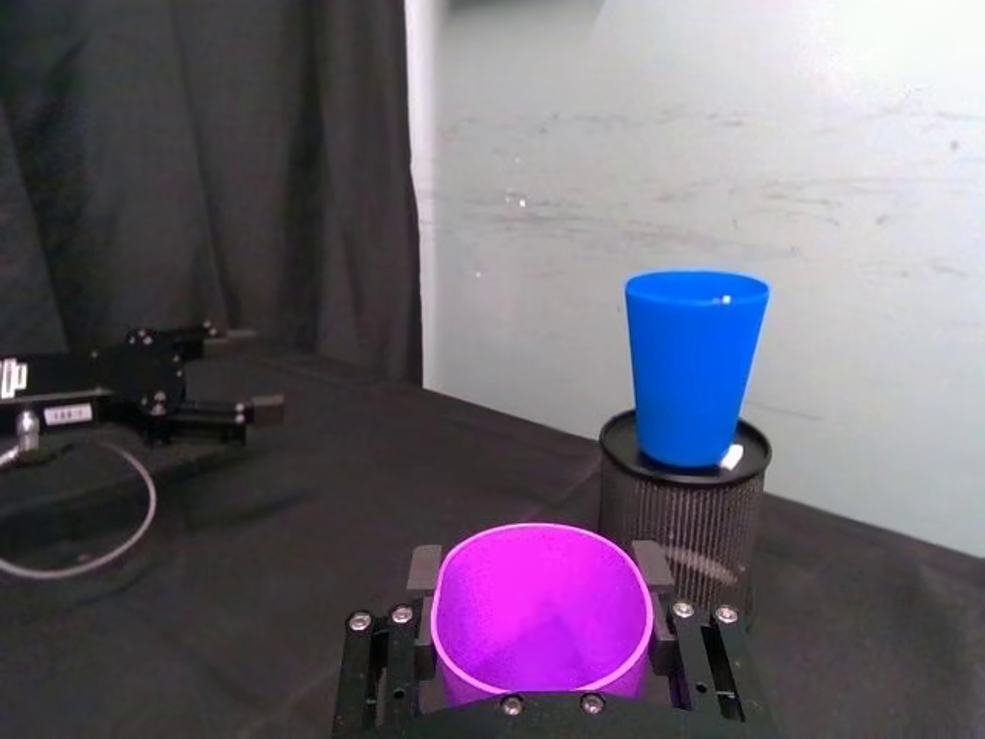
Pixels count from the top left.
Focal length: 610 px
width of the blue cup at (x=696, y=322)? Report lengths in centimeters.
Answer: My estimate is 5.0 centimeters.
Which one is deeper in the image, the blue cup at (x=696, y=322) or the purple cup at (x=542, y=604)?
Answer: The blue cup, I'd say.
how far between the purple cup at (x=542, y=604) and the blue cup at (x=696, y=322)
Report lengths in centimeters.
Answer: Roughly 13.5 centimeters in a straight line.
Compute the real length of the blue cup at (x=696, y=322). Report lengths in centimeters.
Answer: Estimated 9.5 centimeters.
